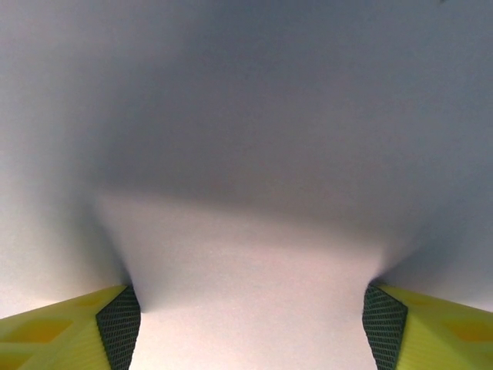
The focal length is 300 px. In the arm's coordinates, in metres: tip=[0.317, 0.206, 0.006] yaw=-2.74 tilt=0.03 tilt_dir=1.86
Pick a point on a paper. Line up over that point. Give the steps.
Paper: at (246, 255)
Going straight down, the gripper lands at: (252, 300)
Error right in the image ≈ -0.002 m
Error up in the image ≈ 0.018 m
Image right, in the arm's axes = (cos(yaw), sin(yaw)) = (cos(-2.74), sin(-2.74)) = (-0.920, -0.391)
Image up, in the arm's axes = (-sin(yaw), cos(yaw)) = (0.391, -0.920)
Move = error right × image right + error up × image up = -0.002 × (-0.920, -0.391) + 0.018 × (0.391, -0.920) = (0.009, -0.016) m
Goal = tip + move = (0.317, 0.206) + (0.009, -0.016) = (0.326, 0.190) m
Length of the move = √(0.009² + (-0.016)²) = 0.018 m
Already lined up (within 0.02 m)? 0.018 < 0.02, so yes
